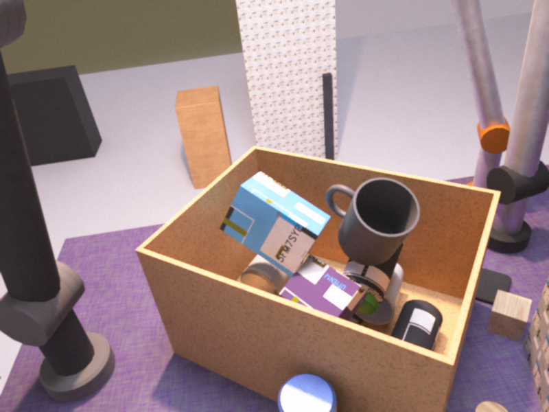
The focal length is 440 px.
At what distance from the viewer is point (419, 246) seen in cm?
71.9

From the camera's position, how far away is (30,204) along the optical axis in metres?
0.49

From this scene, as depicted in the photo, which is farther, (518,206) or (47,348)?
(518,206)

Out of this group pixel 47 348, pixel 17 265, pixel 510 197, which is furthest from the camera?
pixel 510 197

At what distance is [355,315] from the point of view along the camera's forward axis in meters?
0.72

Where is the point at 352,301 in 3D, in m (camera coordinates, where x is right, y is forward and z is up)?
(0.101, 0.575, -0.124)

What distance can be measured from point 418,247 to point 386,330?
0.14 metres

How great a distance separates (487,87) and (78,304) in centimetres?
83.8

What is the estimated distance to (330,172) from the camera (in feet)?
2.38

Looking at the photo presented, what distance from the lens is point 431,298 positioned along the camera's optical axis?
0.74 m

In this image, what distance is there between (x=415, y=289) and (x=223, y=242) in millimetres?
341

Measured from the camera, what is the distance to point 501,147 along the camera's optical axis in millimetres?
831

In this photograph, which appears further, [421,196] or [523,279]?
[523,279]

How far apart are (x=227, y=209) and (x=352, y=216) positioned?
258 mm

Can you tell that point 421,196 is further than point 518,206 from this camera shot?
No

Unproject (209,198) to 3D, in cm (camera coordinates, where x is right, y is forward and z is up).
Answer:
(-10.2, 69.3, 1.1)

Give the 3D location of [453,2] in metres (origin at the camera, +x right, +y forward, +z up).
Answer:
(0.294, 0.728, 0.335)

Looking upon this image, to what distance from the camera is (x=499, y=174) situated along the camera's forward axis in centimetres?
75.6

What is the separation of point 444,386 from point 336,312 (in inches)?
6.73

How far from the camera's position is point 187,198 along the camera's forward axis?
8.335 ft

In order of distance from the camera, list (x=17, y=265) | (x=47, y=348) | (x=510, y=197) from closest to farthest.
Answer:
(x=17, y=265) < (x=47, y=348) < (x=510, y=197)

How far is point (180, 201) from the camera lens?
252.5 cm

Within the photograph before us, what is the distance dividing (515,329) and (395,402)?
285 mm
